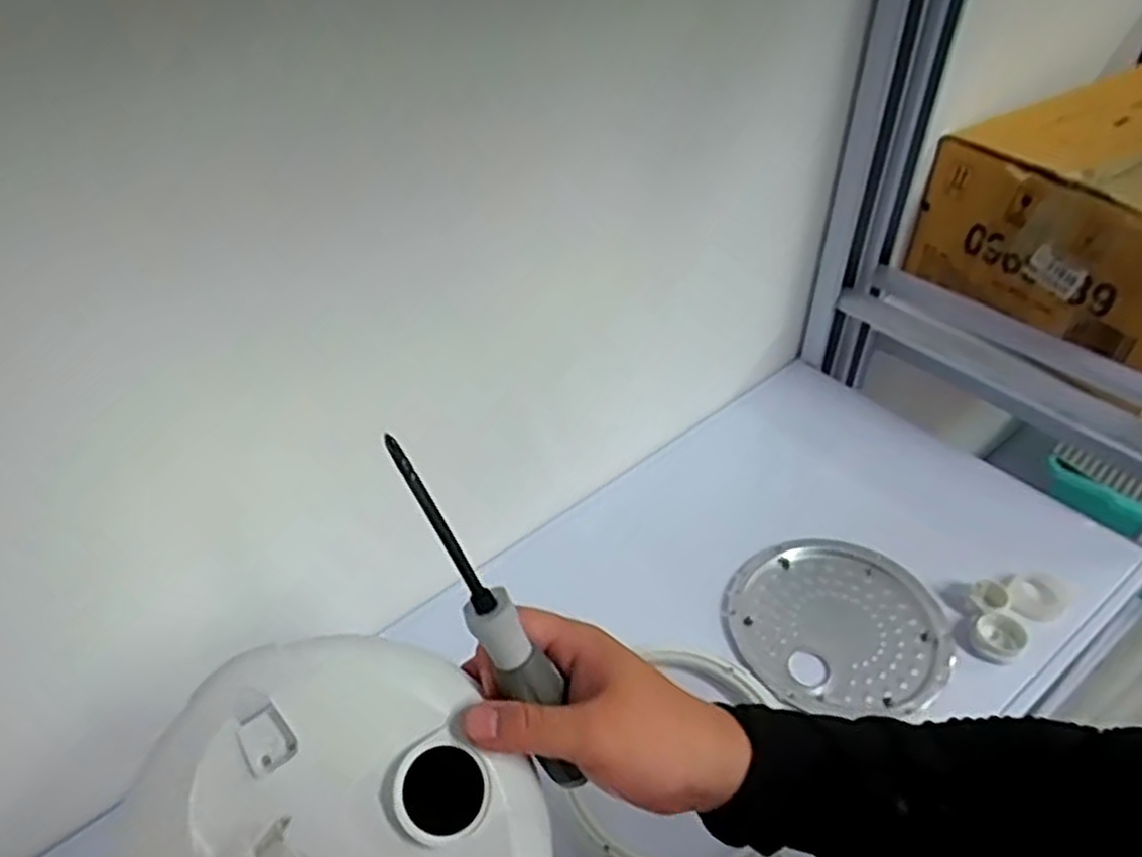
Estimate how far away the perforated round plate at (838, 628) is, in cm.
71.0
